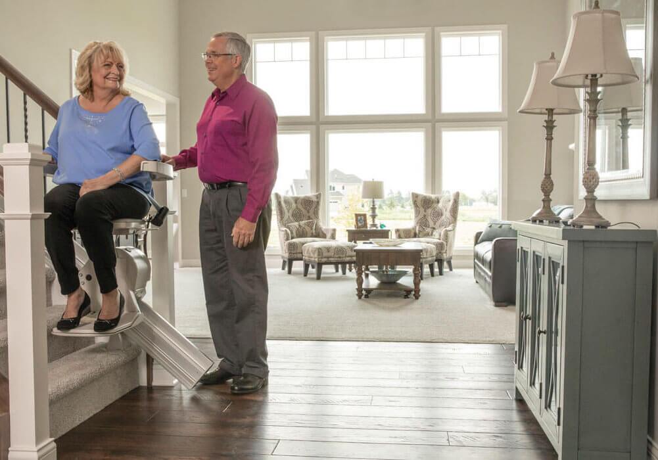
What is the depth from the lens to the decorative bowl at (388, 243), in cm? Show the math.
Opposite edges: (370, 242), (403, 242)
Physical size across the view ≈ 34.7 cm
Size in pixels = 403 − 370 = 33 px
Focal length ≈ 610 px
Depth = focal length × physical size / size in pixels = 610 × 34.7 / 33 = 641.4 cm
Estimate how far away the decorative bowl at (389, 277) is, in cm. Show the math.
Opposite edges: (370, 273), (408, 273)
Physical size across the view ≈ 38.2 cm
Size in pixels = 408 − 370 = 38 px
Depth = focal length × physical size / size in pixels = 610 × 38.2 / 38 = 613.2 cm
